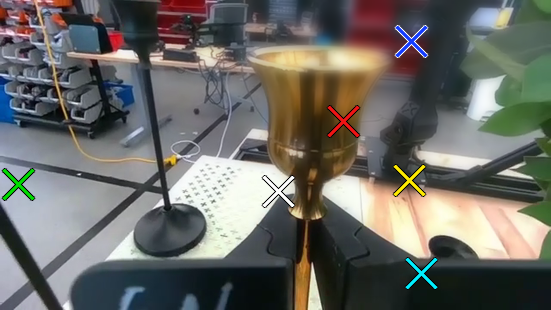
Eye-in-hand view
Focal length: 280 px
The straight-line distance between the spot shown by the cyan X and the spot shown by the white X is 30.6 cm.
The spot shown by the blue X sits 386.4 cm from the camera.
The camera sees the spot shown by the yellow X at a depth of 61.1 cm.
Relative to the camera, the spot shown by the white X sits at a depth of 34.0 cm.
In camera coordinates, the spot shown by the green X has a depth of 198.1 cm.
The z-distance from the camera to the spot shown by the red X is 7.3 cm.
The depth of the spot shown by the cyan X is 3.5 cm.
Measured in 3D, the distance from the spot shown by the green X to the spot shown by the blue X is 455.7 cm.
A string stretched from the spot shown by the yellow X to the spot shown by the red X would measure 60.6 cm.
